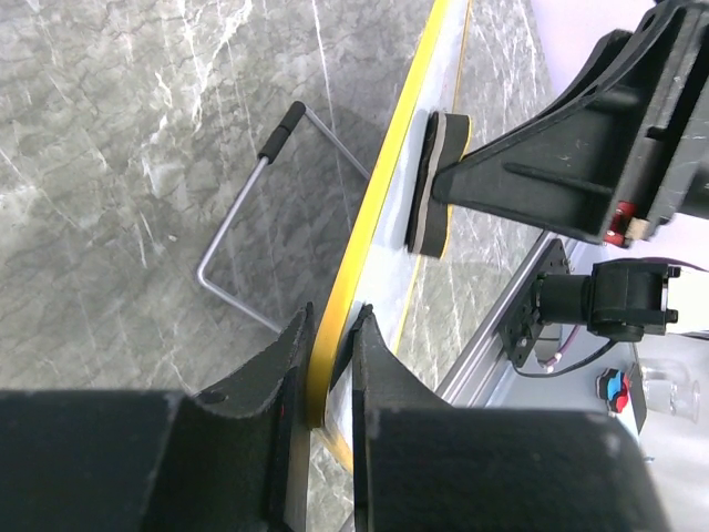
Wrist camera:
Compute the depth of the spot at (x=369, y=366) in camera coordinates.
9.6 centimeters
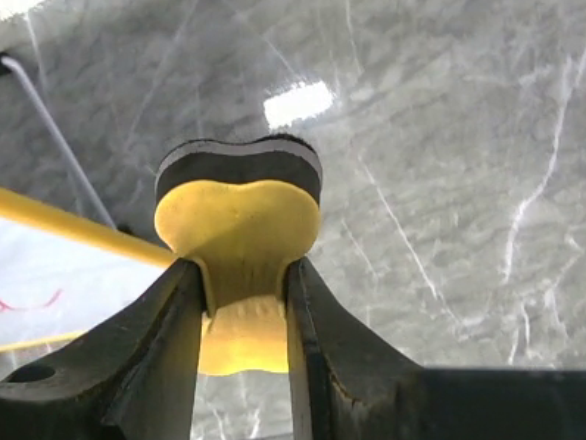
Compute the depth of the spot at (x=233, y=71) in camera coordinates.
24.9 centimeters
